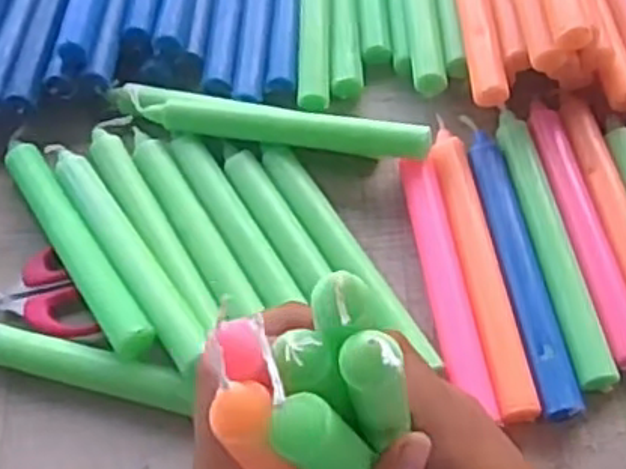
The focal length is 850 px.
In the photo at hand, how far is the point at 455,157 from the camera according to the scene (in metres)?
0.47

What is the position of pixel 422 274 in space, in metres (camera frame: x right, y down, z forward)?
(0.057, 0.020, 0.437)

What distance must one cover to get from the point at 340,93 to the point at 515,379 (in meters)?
0.20

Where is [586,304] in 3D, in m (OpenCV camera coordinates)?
(0.134, 0.034, 0.413)

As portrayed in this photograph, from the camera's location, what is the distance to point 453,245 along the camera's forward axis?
43.7cm

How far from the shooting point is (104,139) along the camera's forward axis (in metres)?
0.49

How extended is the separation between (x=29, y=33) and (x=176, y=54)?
0.289 ft

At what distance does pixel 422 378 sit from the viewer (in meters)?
0.33

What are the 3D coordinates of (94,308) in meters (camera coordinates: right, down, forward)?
(-0.104, 0.035, 0.421)

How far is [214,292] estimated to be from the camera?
43.1 cm

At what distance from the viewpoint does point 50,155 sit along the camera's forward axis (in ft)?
1.59

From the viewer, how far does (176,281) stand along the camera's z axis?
431 millimetres

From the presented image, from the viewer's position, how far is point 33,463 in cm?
41.0

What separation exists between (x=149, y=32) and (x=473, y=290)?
251 millimetres

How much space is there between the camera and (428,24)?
0.50 m
